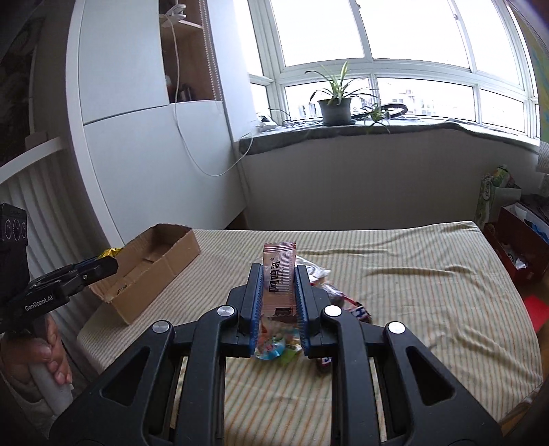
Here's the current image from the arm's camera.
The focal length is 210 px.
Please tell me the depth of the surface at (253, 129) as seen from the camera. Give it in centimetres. Close to 104.0 centimetres.
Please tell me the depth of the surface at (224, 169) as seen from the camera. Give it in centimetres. Close to 84.4 centimetres.
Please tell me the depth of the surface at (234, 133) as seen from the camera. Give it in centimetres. Close to 87.6 centimetres.
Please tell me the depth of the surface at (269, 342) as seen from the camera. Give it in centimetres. Close to 21.9 centimetres.
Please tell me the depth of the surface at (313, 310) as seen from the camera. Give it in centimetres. Close to 7.7 centimetres.
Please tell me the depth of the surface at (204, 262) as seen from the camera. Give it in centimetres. Close to 42.8 centimetres.
